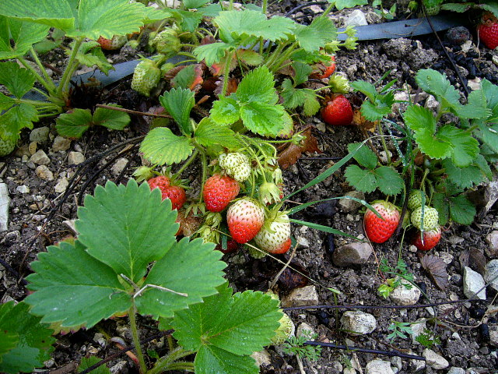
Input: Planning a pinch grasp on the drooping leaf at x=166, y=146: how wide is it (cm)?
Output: about 3.8 centimetres
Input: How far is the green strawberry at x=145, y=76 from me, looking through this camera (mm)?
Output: about 552 millimetres
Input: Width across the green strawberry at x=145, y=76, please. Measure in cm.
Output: about 2.3 centimetres
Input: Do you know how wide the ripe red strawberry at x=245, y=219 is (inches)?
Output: about 1.1 inches
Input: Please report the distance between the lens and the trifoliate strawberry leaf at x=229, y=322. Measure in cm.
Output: about 41.5 centimetres
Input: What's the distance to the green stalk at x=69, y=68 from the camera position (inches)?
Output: about 20.8 inches
